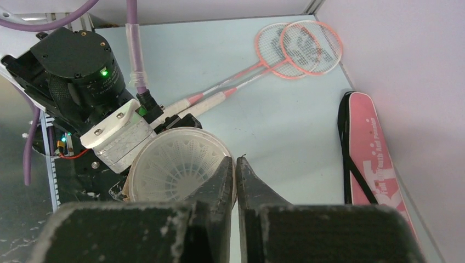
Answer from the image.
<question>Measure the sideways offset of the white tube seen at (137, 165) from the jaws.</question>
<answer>60 mm to the left</answer>
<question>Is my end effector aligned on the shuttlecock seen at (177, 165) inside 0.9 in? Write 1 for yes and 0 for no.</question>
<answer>0</answer>
